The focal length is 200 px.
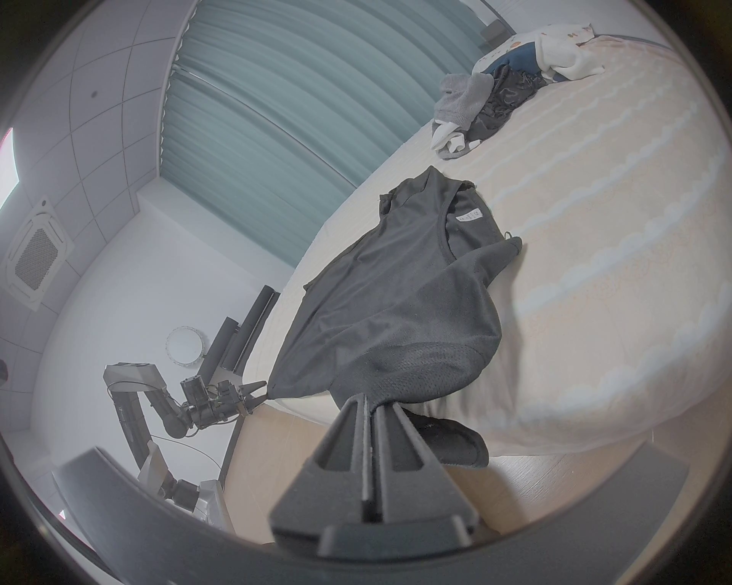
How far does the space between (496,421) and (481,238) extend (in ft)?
0.575

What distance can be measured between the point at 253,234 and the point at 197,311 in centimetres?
124.2

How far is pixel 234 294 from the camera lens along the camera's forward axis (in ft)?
7.537

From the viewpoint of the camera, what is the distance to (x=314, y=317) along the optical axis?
0.448m

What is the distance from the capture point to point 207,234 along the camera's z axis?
2128 mm

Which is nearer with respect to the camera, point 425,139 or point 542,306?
point 542,306

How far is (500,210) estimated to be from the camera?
19.5 centimetres

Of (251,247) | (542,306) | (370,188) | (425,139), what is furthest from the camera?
(251,247)

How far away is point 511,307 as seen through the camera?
0.445ft

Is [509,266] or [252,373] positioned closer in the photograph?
[509,266]

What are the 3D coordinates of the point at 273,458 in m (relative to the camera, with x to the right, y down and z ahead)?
(-0.667, 1.201, 1.083)

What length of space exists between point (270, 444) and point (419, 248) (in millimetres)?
1788

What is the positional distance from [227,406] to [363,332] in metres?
0.416

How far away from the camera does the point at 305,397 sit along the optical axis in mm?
329

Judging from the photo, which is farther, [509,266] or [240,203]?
[240,203]

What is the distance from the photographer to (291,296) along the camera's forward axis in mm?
904

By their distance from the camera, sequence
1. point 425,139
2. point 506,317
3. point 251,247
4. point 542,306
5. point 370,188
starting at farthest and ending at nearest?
point 251,247
point 370,188
point 425,139
point 506,317
point 542,306

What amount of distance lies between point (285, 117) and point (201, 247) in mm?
1928

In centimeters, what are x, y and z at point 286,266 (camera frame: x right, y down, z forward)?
(-117.0, -38.6, 277.1)

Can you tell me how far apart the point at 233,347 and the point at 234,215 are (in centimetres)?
165.5

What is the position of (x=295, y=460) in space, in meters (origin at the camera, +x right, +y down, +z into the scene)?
(-0.419, 1.001, 0.914)

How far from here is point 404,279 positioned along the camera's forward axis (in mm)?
272

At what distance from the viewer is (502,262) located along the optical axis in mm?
146
